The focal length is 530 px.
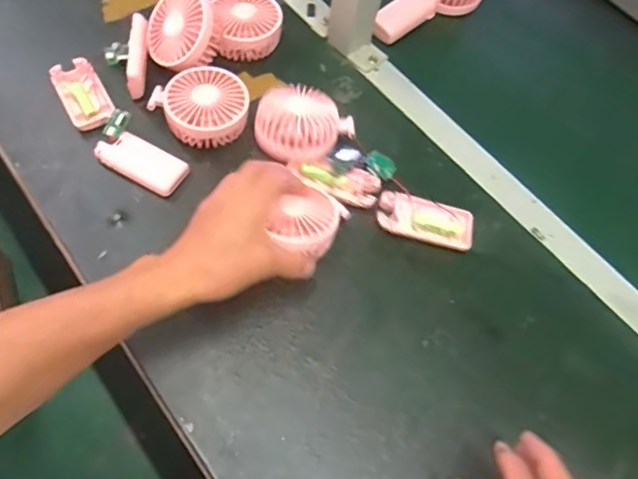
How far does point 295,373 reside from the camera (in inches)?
18.45

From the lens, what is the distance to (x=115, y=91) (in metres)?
0.580

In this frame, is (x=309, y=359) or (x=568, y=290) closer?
(x=309, y=359)

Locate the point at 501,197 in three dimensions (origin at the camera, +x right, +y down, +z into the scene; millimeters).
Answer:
(198, -46, 594)

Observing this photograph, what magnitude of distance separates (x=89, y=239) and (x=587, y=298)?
0.491 m

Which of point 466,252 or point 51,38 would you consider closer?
point 466,252

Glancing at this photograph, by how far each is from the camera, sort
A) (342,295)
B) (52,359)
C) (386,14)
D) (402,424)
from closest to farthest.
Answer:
(52,359) < (402,424) < (342,295) < (386,14)

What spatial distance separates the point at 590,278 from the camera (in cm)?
55.9

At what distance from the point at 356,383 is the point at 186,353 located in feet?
0.498

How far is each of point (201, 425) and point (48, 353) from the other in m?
0.137

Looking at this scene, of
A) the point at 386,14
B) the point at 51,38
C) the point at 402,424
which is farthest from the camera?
the point at 386,14

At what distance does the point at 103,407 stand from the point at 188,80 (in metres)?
0.795

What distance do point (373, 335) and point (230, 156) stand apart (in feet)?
0.792

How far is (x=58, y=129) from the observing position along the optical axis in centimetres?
55.1

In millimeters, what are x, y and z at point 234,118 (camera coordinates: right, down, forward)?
(-88, -126, 548)

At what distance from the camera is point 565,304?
53.8 cm

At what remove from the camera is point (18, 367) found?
14.12 inches

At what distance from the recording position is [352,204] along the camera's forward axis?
1.790ft

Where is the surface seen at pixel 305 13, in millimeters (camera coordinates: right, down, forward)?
(-18, -296, 698)

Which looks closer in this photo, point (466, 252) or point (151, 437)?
point (466, 252)

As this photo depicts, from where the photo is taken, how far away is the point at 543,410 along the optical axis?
0.483 meters

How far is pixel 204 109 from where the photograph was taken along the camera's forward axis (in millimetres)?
546

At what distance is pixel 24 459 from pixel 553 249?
1053 mm
